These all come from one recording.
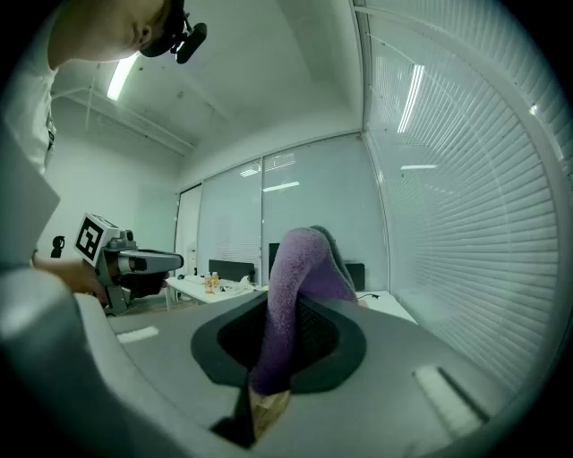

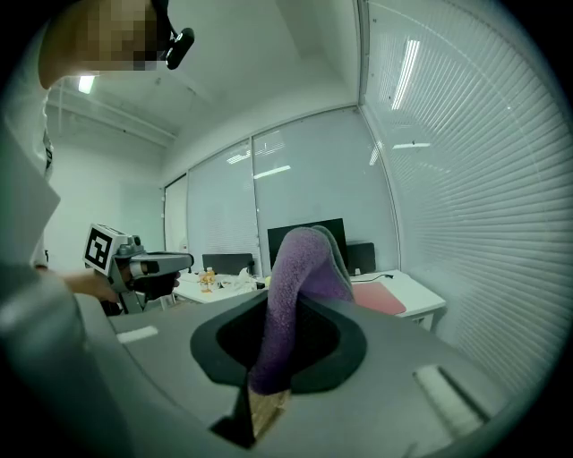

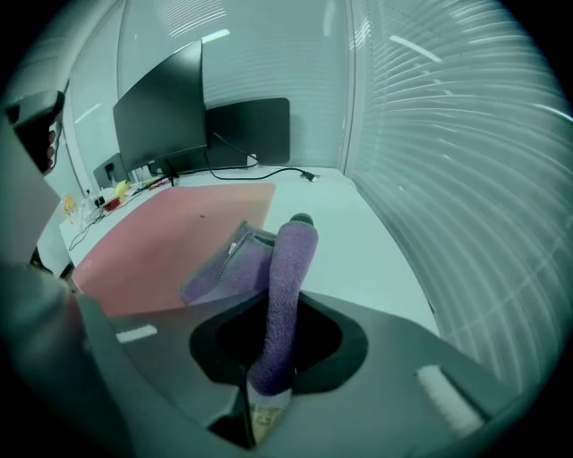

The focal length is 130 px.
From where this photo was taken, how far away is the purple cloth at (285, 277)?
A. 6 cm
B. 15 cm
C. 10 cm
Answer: C
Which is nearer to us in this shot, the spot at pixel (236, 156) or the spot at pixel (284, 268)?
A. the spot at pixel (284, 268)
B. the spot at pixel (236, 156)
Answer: A
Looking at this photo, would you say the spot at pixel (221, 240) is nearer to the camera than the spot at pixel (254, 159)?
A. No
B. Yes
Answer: B
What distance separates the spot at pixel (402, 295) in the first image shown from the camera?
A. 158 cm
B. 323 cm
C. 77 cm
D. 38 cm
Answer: C
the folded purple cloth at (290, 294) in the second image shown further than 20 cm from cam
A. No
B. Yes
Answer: A
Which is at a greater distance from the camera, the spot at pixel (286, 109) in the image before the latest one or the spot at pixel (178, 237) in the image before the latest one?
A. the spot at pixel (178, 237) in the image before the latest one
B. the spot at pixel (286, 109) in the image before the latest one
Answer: A
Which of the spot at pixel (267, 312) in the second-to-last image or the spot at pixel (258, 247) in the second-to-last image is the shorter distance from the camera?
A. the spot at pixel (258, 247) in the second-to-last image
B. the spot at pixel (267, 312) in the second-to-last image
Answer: B
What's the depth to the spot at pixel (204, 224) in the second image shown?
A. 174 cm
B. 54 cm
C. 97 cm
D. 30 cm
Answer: A
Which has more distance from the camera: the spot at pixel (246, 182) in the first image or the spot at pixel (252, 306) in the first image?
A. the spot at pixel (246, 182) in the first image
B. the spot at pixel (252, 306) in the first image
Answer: A
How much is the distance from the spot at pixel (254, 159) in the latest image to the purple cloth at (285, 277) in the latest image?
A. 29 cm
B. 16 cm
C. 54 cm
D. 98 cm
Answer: C
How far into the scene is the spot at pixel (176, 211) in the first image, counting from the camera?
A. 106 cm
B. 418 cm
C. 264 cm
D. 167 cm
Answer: C
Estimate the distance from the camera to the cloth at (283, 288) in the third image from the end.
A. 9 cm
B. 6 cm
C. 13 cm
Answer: A
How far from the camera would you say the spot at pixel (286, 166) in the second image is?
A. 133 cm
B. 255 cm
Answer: A
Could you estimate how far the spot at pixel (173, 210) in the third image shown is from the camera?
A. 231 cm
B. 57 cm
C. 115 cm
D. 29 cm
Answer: D
